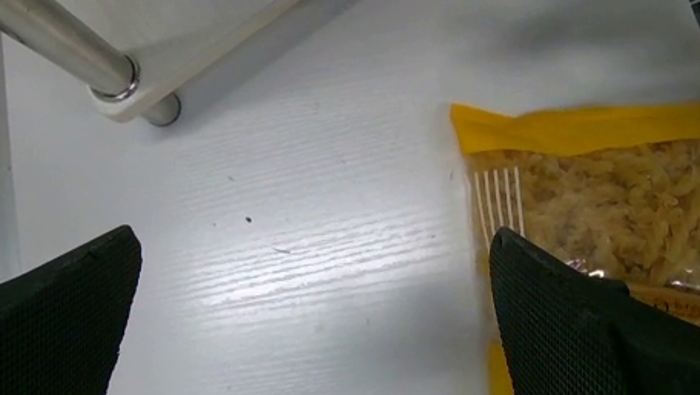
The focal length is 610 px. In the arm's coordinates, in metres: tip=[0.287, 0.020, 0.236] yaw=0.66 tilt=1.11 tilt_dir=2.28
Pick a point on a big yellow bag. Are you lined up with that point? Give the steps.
Big yellow bag: at (639, 194)
Going straight down, the gripper lands at: (367, 280)
Offset right in the image ≈ 0.149 m
Offset up in the image ≈ 0.042 m
Image right, in the arm's axes = (cos(yaw), sin(yaw)) = (cos(0.66), sin(0.66)) = (0.790, 0.613)
Image up, in the arm's axes = (-sin(yaw), cos(yaw)) = (-0.613, 0.790)
Move = offset right × image right + offset up × image up = 0.149 × (0.790, 0.613) + 0.042 × (-0.613, 0.790) = (0.092, 0.125) m
Target = tip + move = (0.287, 0.020) + (0.092, 0.125) = (0.379, 0.145) m
Distance to move = √(0.092² + 0.125²) = 0.155 m
Lined up (within 0.02 m)? 0.155 ≥ 0.02, so no
